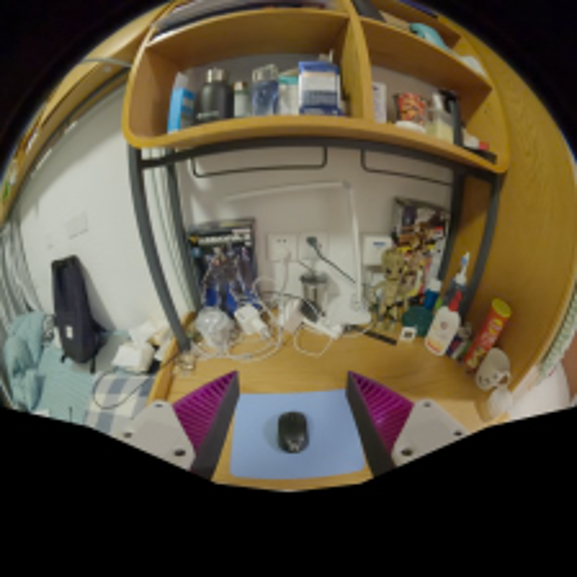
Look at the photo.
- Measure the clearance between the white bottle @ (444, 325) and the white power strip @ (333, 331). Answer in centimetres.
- 25.3 centimetres
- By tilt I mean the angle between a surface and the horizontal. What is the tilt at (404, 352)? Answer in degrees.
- 0°
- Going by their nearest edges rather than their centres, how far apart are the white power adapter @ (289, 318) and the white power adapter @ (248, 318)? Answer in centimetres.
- 3.6 centimetres
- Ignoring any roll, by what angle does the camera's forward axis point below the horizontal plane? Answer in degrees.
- 34°
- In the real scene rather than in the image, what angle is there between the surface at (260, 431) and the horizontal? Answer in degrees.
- 1°
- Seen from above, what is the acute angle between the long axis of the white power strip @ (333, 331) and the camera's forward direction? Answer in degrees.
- 51°
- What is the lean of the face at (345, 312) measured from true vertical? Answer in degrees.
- 88°
